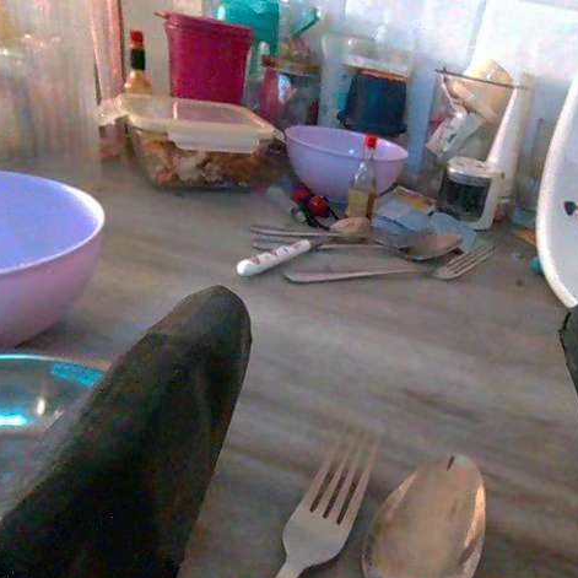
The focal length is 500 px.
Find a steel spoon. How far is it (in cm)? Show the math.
Location: (428, 540)
Endpoints: (371, 520), (485, 520)
Apparent span = 485 - 371 = 114 px
True span ≈ 4.5 cm
Distance = focal length * true span / apparent span = 500 * 4.5 / 114 = 19.7 cm
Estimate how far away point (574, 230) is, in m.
0.362
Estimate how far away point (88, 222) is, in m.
0.264
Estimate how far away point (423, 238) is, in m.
0.463
